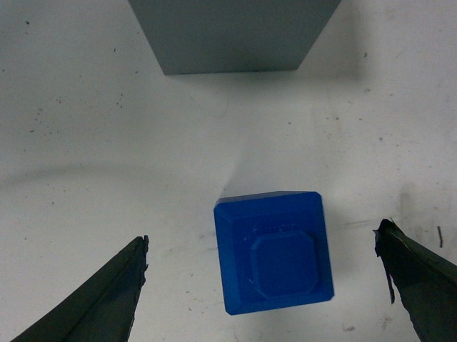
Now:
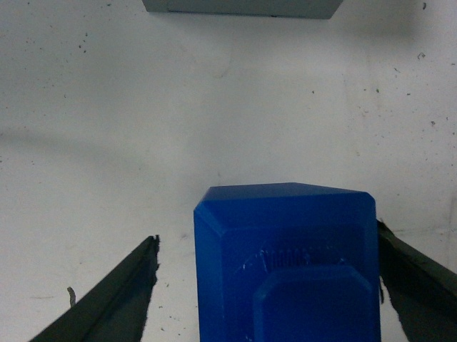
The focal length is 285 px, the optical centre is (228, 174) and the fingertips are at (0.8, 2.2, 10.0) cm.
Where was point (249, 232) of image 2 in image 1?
[247, 219]
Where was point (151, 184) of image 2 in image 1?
[175, 200]
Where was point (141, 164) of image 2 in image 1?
[167, 185]
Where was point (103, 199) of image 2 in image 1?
[140, 213]
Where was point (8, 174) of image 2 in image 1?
[70, 199]
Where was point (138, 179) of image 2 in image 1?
[165, 196]
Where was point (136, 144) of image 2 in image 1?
[162, 170]
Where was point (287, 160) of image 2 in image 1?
[274, 174]
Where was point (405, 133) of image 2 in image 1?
[360, 148]
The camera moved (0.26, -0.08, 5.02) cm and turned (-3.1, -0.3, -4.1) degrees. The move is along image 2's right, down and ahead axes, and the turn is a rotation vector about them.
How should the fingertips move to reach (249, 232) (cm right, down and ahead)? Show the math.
In image 1: (247, 219)
Lens distortion: small
Corrected for the turn = (247, 219) rotated by (3.1, 0.3, 4.1) degrees = (246, 205)
Parallax in y = 205 - 232 = -27 px
Pixels from centre = 205 - 174 = 31 px
Depth = (focal length × move down - pixels from centre × move ahead) / parallax = (285 × (-0.08) - 31 × 5.02) / (-27) = (-22.8 - 155.62) / (-27) = -178.42 / (-27) = 6.6 cm
Right of the camera = (x - centre x) × depth / focal length = (249 - 228) × 6.6 / 285 = 0.5 cm
Down from the camera = (y - centre y) × depth / focal length = (232 - 174) × 6.6 / 285 = 1.3 cm
Offset = (right, down, depth) - fingertips = (0.5, 1.3, 6.6) - (0.8, 2.2, 10.0) = (-0.3, -0.9, -3.4) cm
Between the fingers? no
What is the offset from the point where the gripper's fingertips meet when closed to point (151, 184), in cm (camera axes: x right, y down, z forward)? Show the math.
In image 1: (175, 200)
Lens distortion: small
Corrected for the turn = (175, 200) rotated by (3.1, 0.3, 4.1) degrees = (176, 181)
Parallax in x = 176 - 151 = 25 px
Pixels from centre = 176 - 228 = -52 px
Depth = (focal length × move right - pixels from centre × move ahead) / parallax = (285 × 0.26 - (-52) × 5.02) / 25 = (74.1 - (-261.04)) / 25 = 335.14 / 25 = 13.4 cm
Right of the camera = (x - centre x) × depth / focal length = (151 - 228) × 13.4 / 285 = -3.6 cm
Down from the camera = (y - centre y) × depth / focal length = (184 - 174) × 13.4 / 285 = 0.5 cm
Offset = (right, down, depth) - fingertips = (-3.6, 0.5, 13.4) - (0.8, 2.2, 10.0) = (-4.4, -1.7, 3.4) cm
Between the fingers? no
